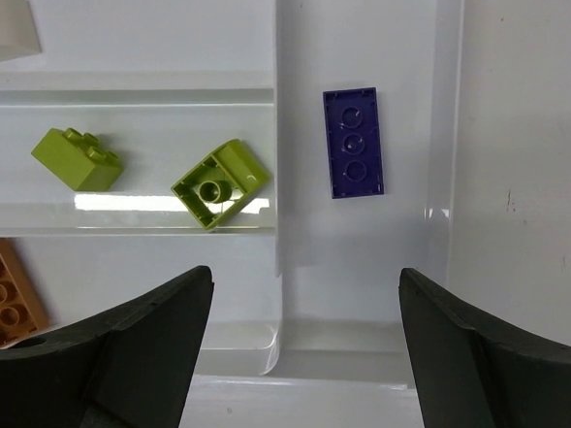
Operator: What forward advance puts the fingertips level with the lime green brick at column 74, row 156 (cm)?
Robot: For the fingertips to be even with the lime green brick at column 74, row 156, the arm must advance 8.0 centimeters.
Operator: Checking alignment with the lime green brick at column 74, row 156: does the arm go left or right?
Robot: Relative to the gripper, the lime green brick at column 74, row 156 is on the left.
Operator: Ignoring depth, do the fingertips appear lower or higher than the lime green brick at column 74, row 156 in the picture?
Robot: The fingertips are lower in the picture.
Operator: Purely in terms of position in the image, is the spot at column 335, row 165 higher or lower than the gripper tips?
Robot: In the image, the spot at column 335, row 165 appears higher than the gripper tips.
